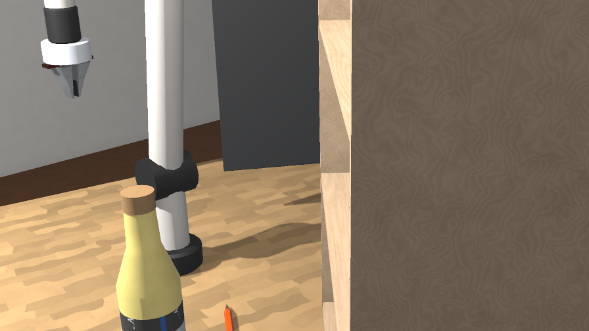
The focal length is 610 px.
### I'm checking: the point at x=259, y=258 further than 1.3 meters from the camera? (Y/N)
N

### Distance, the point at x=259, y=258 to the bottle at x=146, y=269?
about 0.362 meters

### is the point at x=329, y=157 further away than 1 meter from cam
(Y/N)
N

